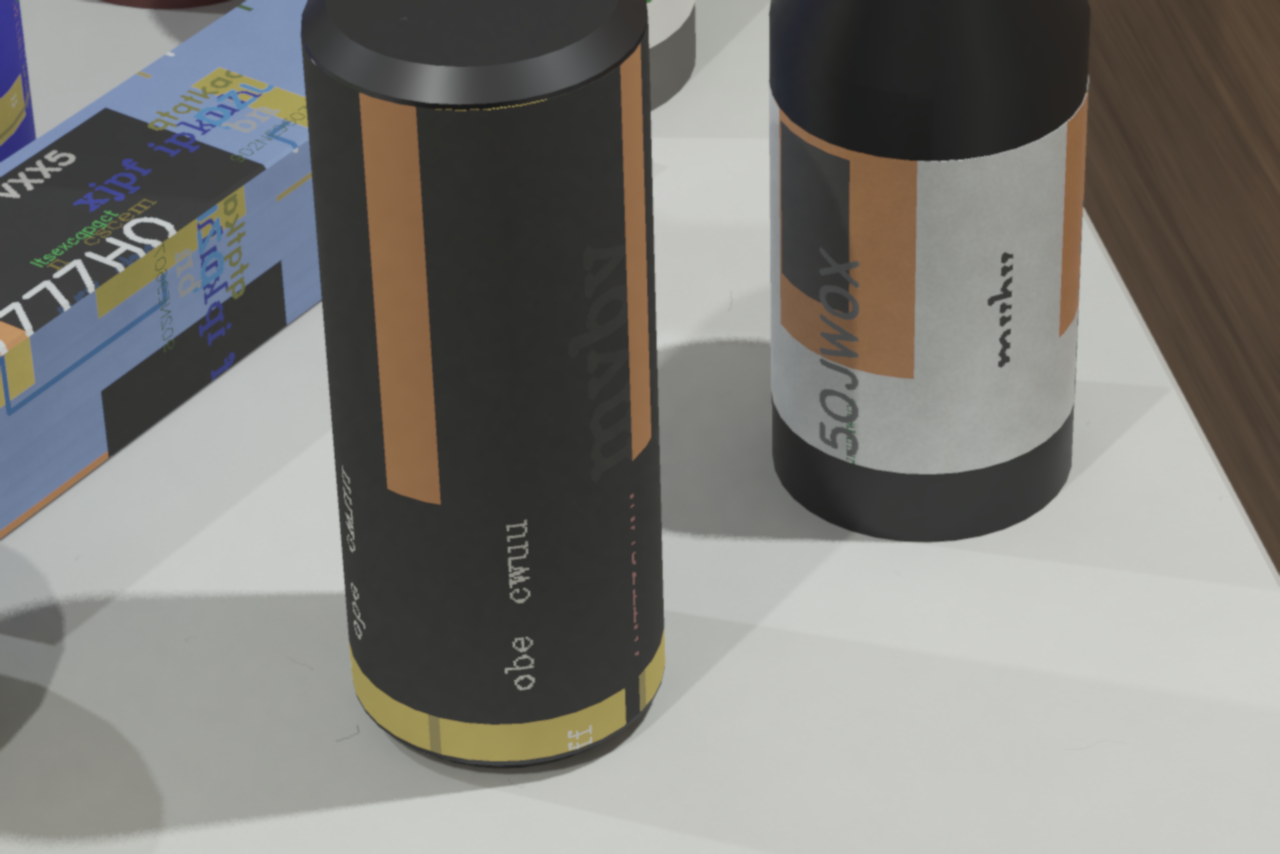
1. Am I right that point (553, 318) is closer to the camera than point (240, 546), or not?
Yep
2. quick check: point (1149, 306) or the can located at (491, 365) closer to cam? Reply in plain English.
That would be the can located at (491, 365).
3. From this vantage point, how far off is point (836, 78)? Reply in plain English.
Approximately 28.0 inches.
